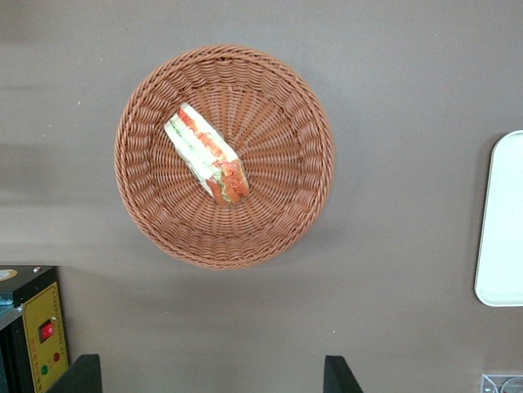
Q1. The basket at (290, 210): nearer than 30 centimeters to the end effector's fingertips? (yes/no)
A1. No

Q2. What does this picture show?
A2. A wrapped sandwich sits in a round brown wicker basket on a grey surface, with part of a yellow and black device at the lower left and part of a white tray at the right.

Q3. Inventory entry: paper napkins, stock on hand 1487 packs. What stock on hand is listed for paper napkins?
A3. The listed stock on hand is 1487 packs.

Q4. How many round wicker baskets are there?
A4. There is one round wicker basket.

